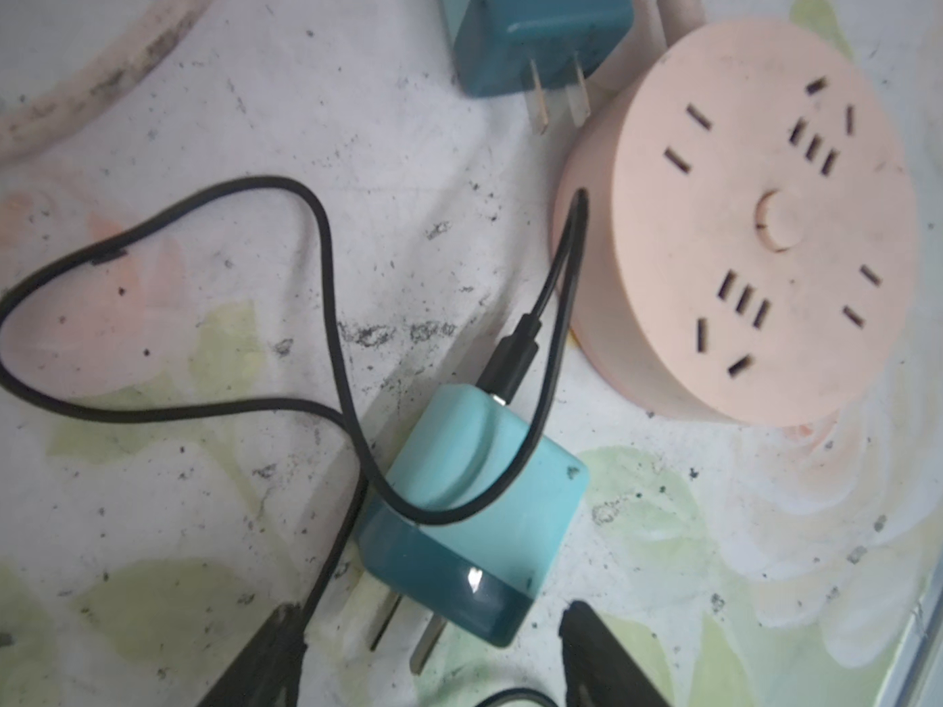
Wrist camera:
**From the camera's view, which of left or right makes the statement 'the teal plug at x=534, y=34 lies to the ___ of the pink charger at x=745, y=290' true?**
left

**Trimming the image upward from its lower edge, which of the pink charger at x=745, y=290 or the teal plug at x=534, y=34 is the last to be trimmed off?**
the teal plug

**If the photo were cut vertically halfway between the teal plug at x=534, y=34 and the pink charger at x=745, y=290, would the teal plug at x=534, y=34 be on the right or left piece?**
left

